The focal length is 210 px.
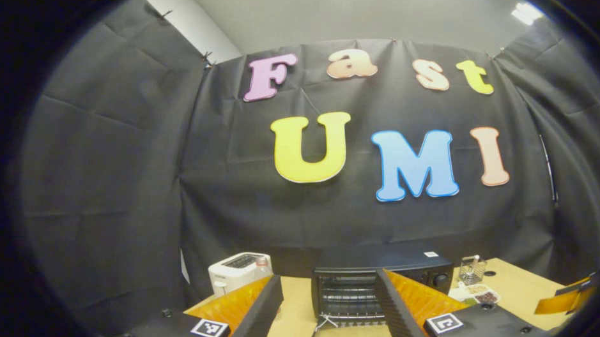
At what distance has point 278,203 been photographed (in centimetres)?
83.1

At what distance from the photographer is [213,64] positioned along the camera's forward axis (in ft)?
4.173

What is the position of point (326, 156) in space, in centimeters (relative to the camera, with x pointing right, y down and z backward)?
(10.6, -5.5, -82.5)

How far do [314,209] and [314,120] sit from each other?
0.447m

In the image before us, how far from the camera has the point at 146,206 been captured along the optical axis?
68.3cm

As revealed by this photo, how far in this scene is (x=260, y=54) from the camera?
1.180 m

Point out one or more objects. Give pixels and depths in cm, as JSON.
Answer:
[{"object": "oven", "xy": [353, 292], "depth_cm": 50.7}]

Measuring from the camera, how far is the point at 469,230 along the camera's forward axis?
58.8cm

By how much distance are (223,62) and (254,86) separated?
49.6 centimetres

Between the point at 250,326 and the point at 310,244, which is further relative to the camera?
the point at 310,244

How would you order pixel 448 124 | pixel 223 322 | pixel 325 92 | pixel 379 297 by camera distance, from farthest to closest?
1. pixel 325 92
2. pixel 448 124
3. pixel 379 297
4. pixel 223 322

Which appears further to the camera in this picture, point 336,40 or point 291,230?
point 336,40

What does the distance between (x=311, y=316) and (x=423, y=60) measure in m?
1.447

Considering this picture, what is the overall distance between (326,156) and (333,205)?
0.227m

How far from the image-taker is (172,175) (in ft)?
2.844

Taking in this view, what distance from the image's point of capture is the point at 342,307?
0.440 m

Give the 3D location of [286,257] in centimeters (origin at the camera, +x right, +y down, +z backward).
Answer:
(-6.4, 42.3, -78.4)

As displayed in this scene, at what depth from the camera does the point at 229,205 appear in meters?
0.880
